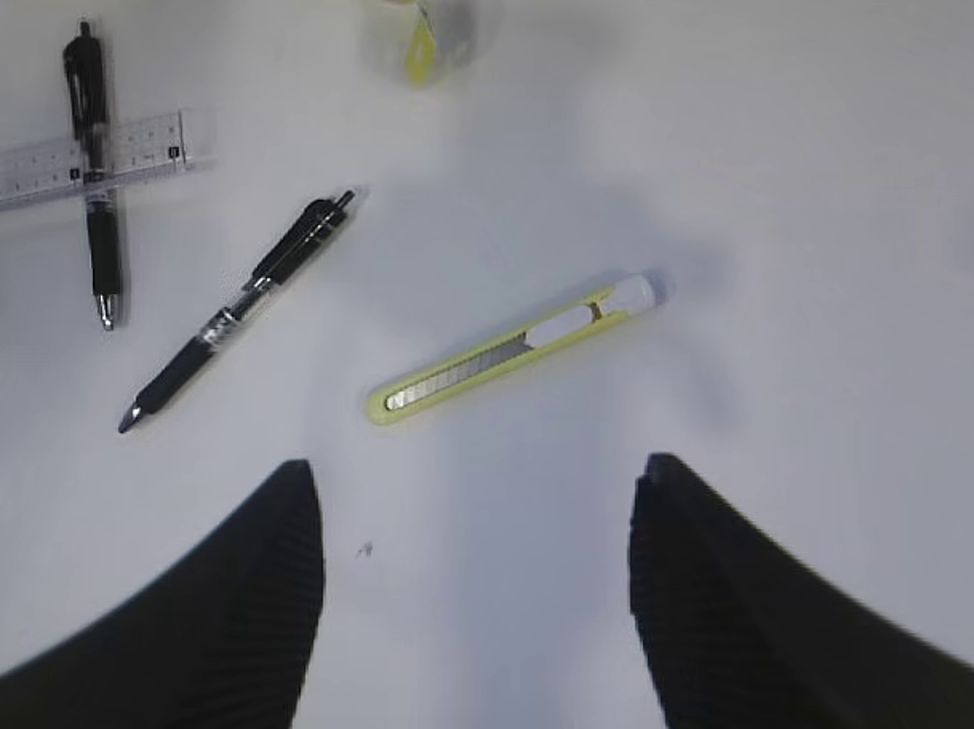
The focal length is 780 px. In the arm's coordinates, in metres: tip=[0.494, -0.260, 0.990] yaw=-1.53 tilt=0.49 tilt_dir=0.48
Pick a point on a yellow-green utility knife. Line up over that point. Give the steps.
Yellow-green utility knife: pixel (622, 301)
Going straight down, the gripper lands at: (569, 380)
Error right in the image ≈ 0.021 m
Error up in the image ≈ 0.031 m
Image right, in the arm's axes = (cos(yaw), sin(yaw)) = (cos(-1.53), sin(-1.53)) = (0.041, -0.999)
Image up, in the arm's axes = (-sin(yaw), cos(yaw)) = (0.999, 0.041)
Move = error right × image right + error up × image up = 0.021 × (0.041, -0.999) + 0.031 × (0.999, 0.041) = (0.032, -0.020) m
New position = tip + move = (0.494, -0.260) + (0.032, -0.020) = (0.526, -0.280) m
Distance to move = √(0.032² + (-0.020)²) = 0.038 m
Lined up before moving (within 0.02 m)? 0.038 ≥ 0.02, so no
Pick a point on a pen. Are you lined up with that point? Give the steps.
Pen: pixel (317, 226)
Going straight down, the gripper lands at: (569, 380)
Error right in the image ≈ -0.107 m
Error up in the image ≈ 0.065 m
Image right, in the arm's axes = (cos(yaw), sin(yaw)) = (cos(-1.53), sin(-1.53)) = (0.041, -0.999)
Image up, in the arm's axes = (-sin(yaw), cos(yaw)) = (0.999, 0.041)
Move = error right × image right + error up × image up = -0.107 × (0.041, -0.999) + 0.065 × (0.999, 0.041) = (0.061, 0.110) m
New position = tip + move = (0.494, -0.260) + (0.061, 0.110) = (0.555, -0.150) m
Distance to move = √(0.061² + 0.110²) = 0.126 m
Lined up (within 0.02 m)? 0.126 ≥ 0.02, so no
